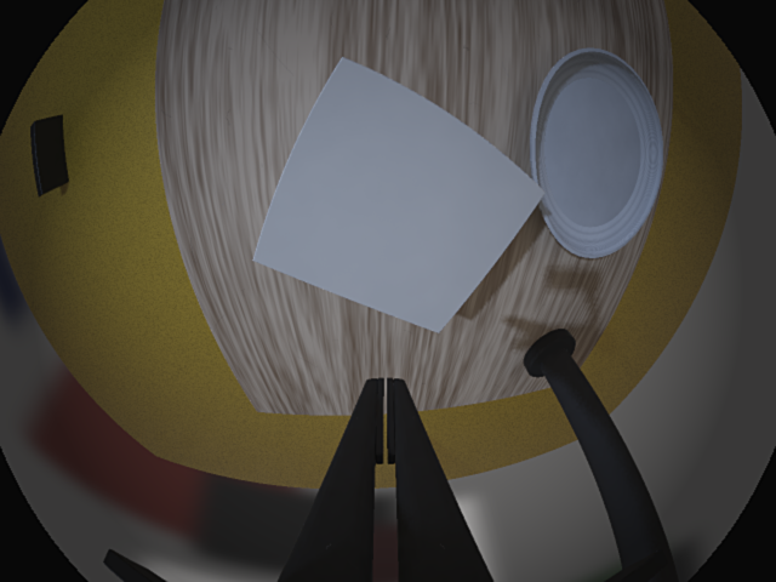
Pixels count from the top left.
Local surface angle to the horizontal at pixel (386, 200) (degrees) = 0
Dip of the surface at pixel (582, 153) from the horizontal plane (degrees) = 0
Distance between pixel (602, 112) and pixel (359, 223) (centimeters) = 27.3
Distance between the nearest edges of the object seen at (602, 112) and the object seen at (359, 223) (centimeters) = 1.2
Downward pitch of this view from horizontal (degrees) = 56
